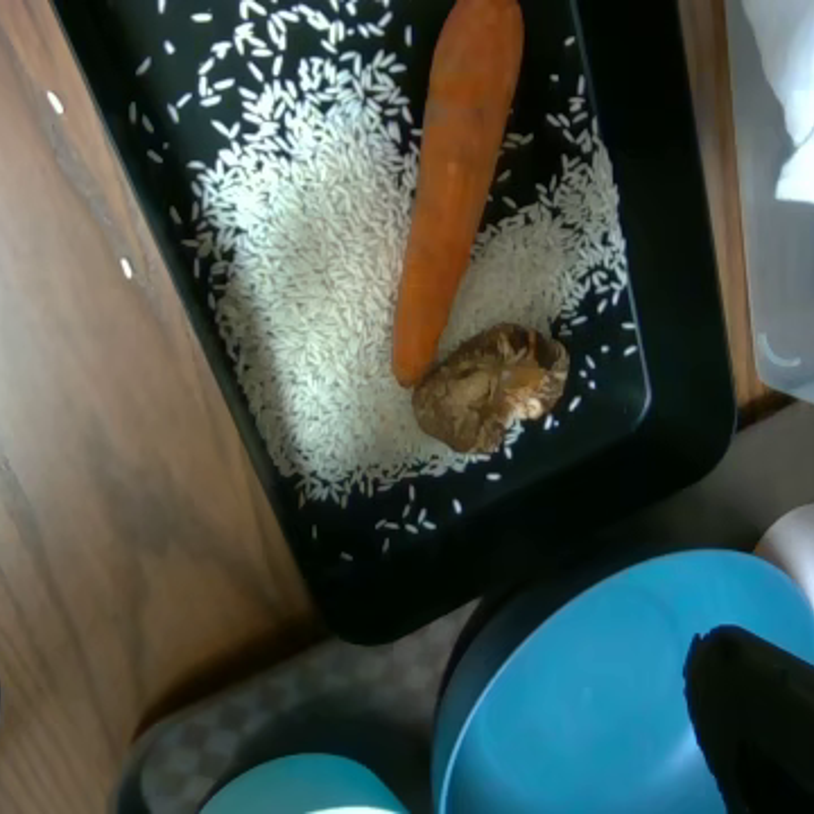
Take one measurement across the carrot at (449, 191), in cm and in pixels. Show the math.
Physical size ~ 2.3 cm
Endpoints: (418, 186), (485, 197)
Apparent size = sqrt((485 - 418)**2 + (197 - 186)**2) = 68 px
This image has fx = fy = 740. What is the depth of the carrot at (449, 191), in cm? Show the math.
Depth = focal length * physical size / apparent size = 740 * 2.3 / 68 = 25.0 cm
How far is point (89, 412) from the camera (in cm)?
25.9
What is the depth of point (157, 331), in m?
0.258
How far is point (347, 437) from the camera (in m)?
0.288
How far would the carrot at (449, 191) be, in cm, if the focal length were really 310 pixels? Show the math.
Depth = focal length * physical size / apparent size = 310 * 2.3 / 68 = 10.5 cm
